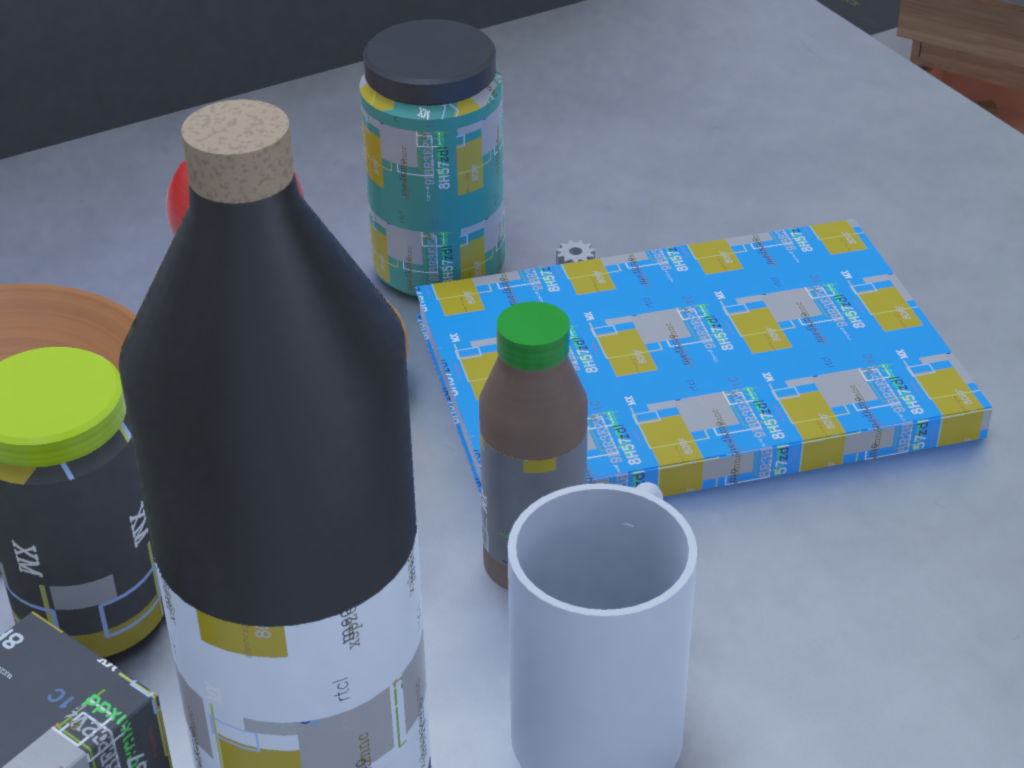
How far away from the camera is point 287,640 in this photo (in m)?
0.56

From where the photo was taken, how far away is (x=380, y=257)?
0.95 m

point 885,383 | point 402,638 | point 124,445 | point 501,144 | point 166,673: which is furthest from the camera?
point 501,144

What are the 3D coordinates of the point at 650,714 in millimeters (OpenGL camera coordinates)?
(53, -125, -667)

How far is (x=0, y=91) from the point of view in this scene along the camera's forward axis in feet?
3.86

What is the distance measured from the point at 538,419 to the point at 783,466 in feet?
0.56

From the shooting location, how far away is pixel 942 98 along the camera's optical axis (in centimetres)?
111.9

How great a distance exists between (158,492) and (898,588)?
375 millimetres

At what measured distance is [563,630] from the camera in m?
0.64

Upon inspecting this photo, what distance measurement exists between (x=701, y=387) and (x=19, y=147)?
0.57 meters

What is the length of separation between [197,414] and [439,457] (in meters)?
0.35

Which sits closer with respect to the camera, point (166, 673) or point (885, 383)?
point (166, 673)

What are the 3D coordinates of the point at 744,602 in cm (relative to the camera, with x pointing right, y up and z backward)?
(10.3, -9.6, -77.6)

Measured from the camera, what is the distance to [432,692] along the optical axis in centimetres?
73.7

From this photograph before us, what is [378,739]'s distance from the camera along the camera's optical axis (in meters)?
0.61

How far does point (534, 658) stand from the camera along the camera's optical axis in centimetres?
65.6

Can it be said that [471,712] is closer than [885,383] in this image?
Yes
